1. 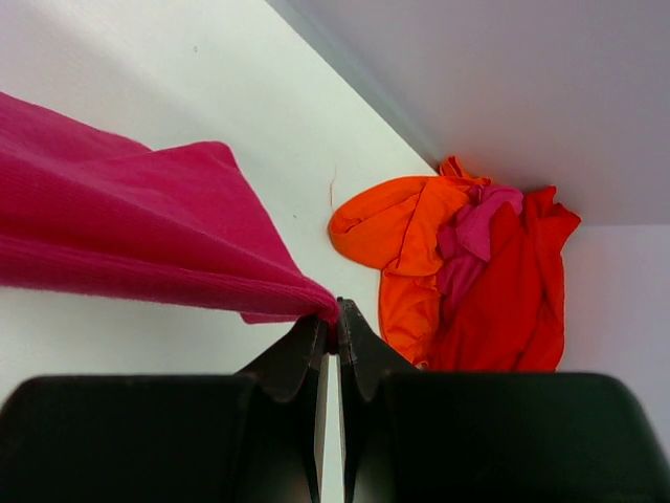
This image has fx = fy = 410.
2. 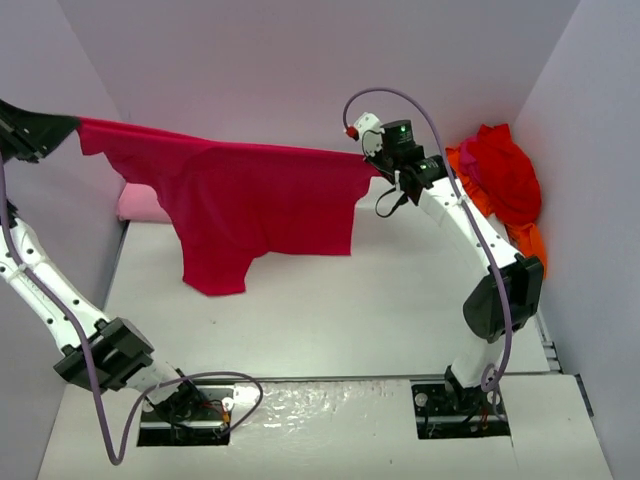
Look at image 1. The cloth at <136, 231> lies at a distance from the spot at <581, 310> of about 54.9 centimetres.
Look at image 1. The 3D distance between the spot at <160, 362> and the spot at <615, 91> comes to 46.7 centimetres.
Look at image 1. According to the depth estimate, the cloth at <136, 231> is 11.4 centimetres from the camera.
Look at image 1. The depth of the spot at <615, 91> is 36.6 centimetres.
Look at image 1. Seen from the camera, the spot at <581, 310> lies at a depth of 51.3 centimetres.
